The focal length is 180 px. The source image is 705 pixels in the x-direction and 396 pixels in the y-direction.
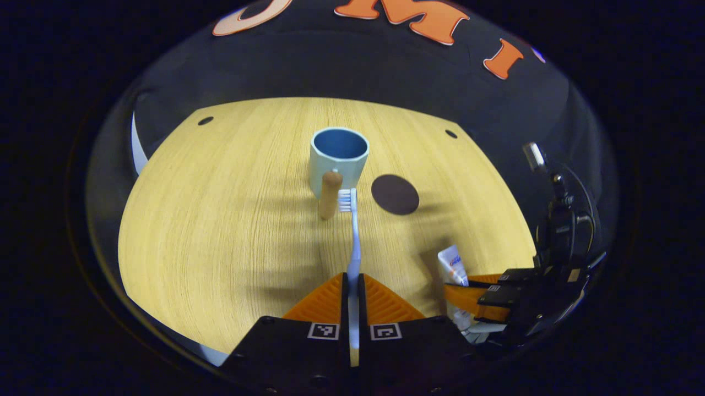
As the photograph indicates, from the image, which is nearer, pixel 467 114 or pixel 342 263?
pixel 342 263

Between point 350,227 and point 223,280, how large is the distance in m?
0.22

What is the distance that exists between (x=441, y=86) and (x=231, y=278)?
863 millimetres

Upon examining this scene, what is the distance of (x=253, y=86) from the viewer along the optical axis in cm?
40.4

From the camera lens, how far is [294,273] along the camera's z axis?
0.688ft

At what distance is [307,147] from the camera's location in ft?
1.17

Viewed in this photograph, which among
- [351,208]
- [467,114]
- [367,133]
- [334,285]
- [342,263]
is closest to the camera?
[334,285]

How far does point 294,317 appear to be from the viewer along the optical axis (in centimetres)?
7.4

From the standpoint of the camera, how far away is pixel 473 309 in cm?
12.0

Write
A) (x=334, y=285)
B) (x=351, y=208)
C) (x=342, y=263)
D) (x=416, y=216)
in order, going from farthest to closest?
(x=416, y=216) > (x=342, y=263) > (x=351, y=208) > (x=334, y=285)

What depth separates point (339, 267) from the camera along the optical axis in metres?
0.23

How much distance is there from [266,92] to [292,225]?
0.55 metres

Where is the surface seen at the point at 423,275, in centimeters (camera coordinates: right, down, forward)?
(11.4, 13.8, 24.1)

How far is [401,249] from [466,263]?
0.501 feet

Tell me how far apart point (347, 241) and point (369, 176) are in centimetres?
15.6

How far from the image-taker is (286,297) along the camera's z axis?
0.19m

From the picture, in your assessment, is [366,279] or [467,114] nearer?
[366,279]

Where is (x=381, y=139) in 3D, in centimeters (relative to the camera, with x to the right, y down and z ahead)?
(7.7, -18.0, 43.2)

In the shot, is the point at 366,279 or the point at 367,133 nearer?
the point at 366,279

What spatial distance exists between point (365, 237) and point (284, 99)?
1.891ft

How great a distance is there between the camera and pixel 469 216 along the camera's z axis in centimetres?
34.0

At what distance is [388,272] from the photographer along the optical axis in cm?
23.6

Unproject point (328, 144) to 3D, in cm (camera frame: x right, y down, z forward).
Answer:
(-3.7, -10.0, 26.1)
